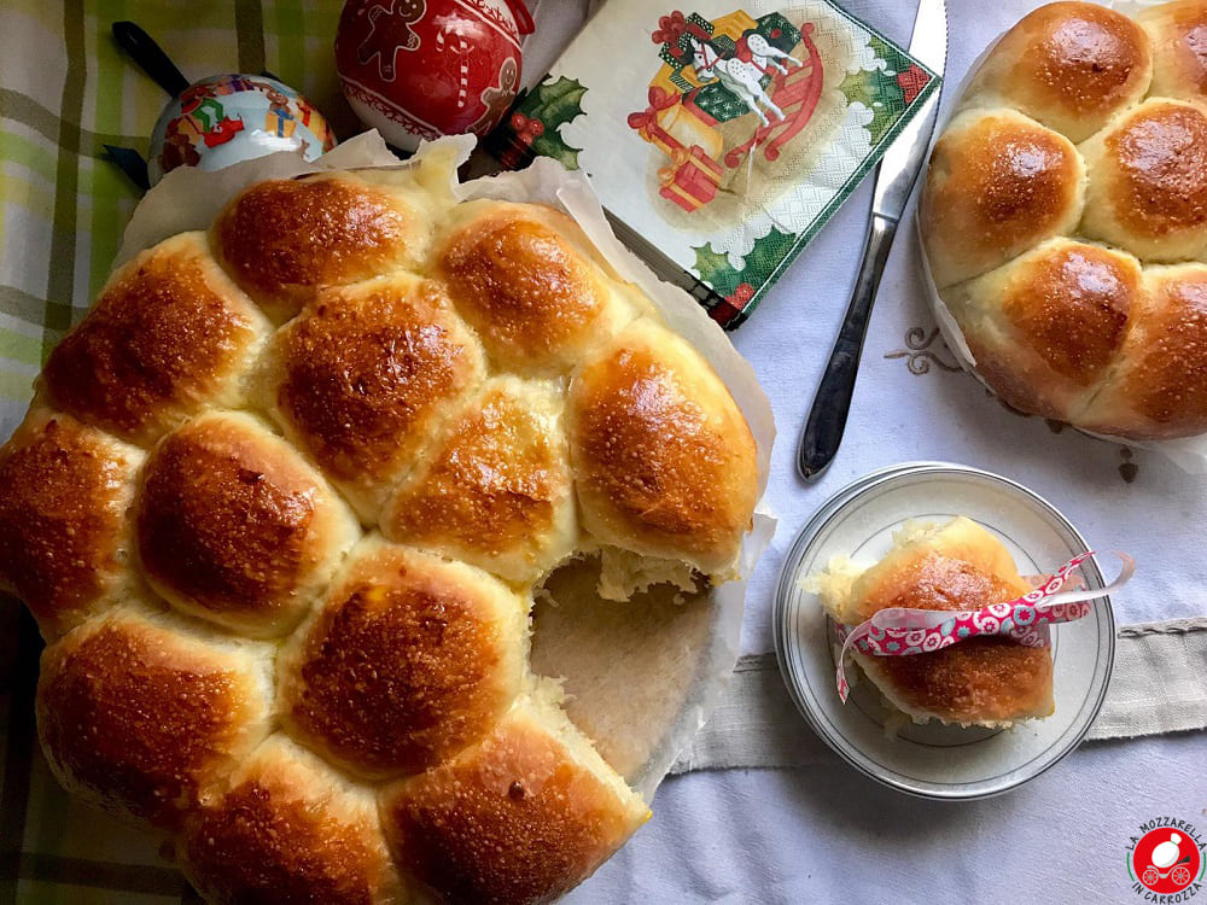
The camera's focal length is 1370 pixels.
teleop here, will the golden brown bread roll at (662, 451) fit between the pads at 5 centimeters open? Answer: No
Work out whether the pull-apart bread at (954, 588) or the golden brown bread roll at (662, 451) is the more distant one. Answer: pull-apart bread
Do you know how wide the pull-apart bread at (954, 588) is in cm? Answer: 9.4
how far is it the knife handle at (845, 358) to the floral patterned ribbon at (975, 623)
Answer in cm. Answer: 14.4
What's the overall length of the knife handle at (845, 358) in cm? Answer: 13.1
